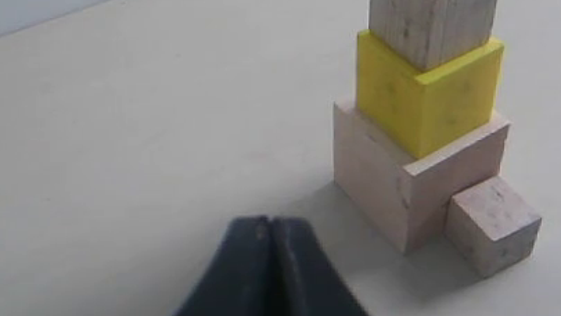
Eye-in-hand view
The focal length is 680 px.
Q1. Ignore everything else; how wide is the tiny wood cube seen at (491, 225)? Reply in plain English.
A1. Best guess: 4.7 centimeters.

Q2. what is distance of the large pale wood cube seen at (402, 193) to the camera
Reply in plain English.
A2. 38.4 centimeters, roughly.

Q3. Compute the depth of the tiny wood cube seen at (491, 225) in camera coordinates. Reply in plain English.
A3. Roughly 38.8 centimeters from the viewpoint.

Q4. How far is the yellow cube seen at (432, 107) from where the picture was taken? Reply in plain English.
A4. Close to 35.3 centimeters.

